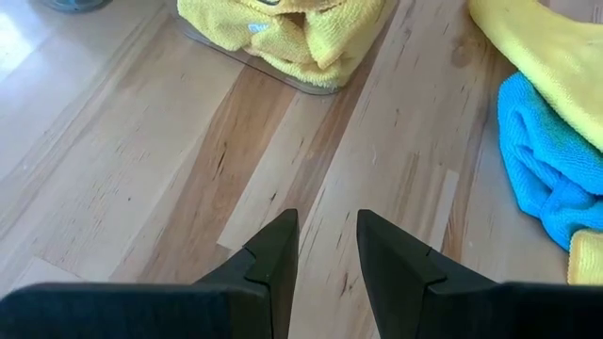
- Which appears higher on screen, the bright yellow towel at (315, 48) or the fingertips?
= The bright yellow towel at (315, 48)
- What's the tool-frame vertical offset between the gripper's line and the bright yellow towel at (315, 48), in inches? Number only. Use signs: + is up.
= +2.5
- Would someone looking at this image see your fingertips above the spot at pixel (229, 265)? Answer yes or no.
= Yes
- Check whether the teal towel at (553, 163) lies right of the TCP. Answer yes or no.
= Yes
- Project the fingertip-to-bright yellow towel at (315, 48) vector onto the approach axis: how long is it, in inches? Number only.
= 3.8
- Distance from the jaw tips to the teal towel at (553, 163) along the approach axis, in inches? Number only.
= 3.3
